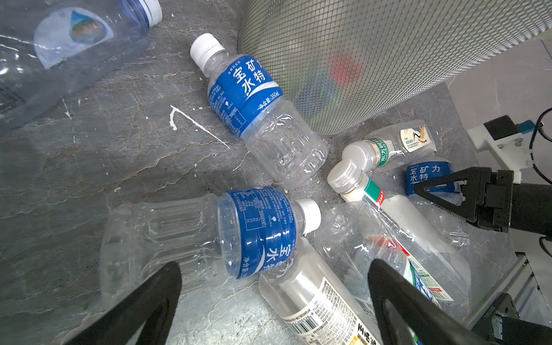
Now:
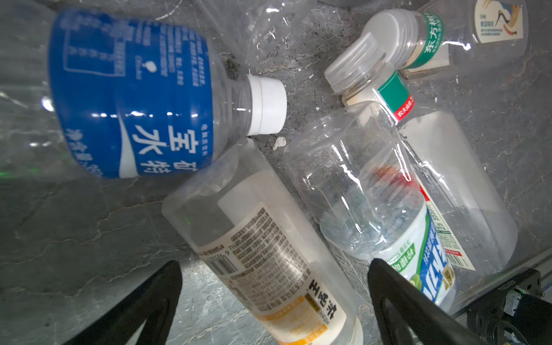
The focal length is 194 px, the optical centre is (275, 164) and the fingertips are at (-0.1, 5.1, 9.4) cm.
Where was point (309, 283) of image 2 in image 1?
[357, 326]
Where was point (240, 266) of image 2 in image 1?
[319, 322]
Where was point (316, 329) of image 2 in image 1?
out of view
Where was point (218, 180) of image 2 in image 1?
[296, 268]
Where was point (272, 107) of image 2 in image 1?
[314, 217]
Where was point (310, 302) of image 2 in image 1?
[361, 340]
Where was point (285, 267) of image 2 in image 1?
[343, 317]
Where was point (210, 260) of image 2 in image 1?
[299, 322]
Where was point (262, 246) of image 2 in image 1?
[329, 305]
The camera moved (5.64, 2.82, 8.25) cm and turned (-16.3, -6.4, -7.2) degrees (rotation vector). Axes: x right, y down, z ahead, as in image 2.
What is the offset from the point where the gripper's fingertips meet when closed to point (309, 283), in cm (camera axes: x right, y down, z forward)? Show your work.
In image 1: (357, 326)
Lens distortion: small, but non-square pixels can throw off triangulation
Depth by eye: about 9.9 cm
Right of the camera: about 1.7 cm
Down from the camera: about 5.7 cm
Offset = (right, down, depth) - fingertips = (1.7, 5.7, 9.9) - (-0.1, 5.1, 9.4) = (1.8, 0.6, 0.5) cm
Between the fingers? yes
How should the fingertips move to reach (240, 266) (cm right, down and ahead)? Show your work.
In image 1: (319, 322)
Lens distortion: small
With the camera's turn undone = (319, 322) rotated by (16.3, 6.4, 7.2) degrees = (319, 253)
Disparity in x = 319 - 240 = 79 px
Pixels from centre = 319 - 275 = 44 px
Depth = (focal length * move right - pixels from centre * move ahead) / disparity = (194 * 5.64 - 44 * 8.25) / 79 = (1094.16 - 363) / 79 = 731.16 / 79 = 9.3 cm
Right of the camera: about -1.7 cm
Down from the camera: about 4.7 cm
Offset = (right, down, depth) - fingertips = (-1.7, 4.7, 9.3) - (-0.1, 5.1, 9.4) = (-1.6, -0.4, -0.1) cm
Between the fingers? yes
